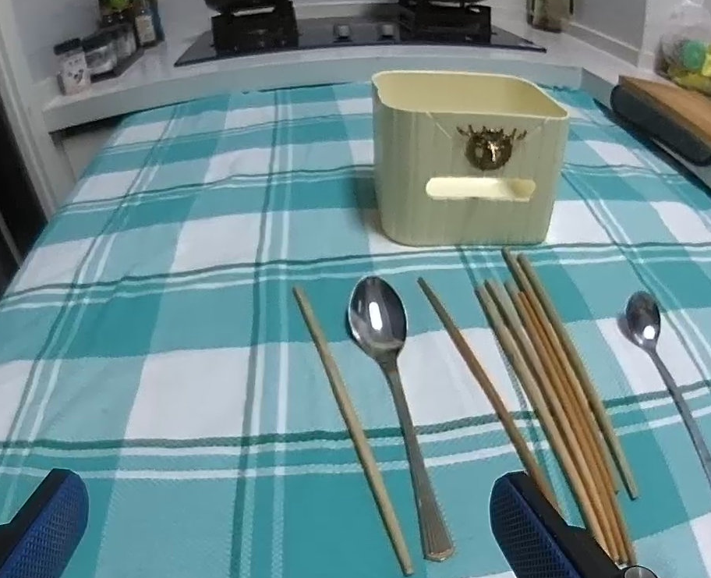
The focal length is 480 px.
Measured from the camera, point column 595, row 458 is 0.250 m away.
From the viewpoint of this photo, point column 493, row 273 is 0.386 m away.
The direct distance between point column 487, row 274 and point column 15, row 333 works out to 0.402 m.
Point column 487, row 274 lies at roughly 0.386 m from the camera.
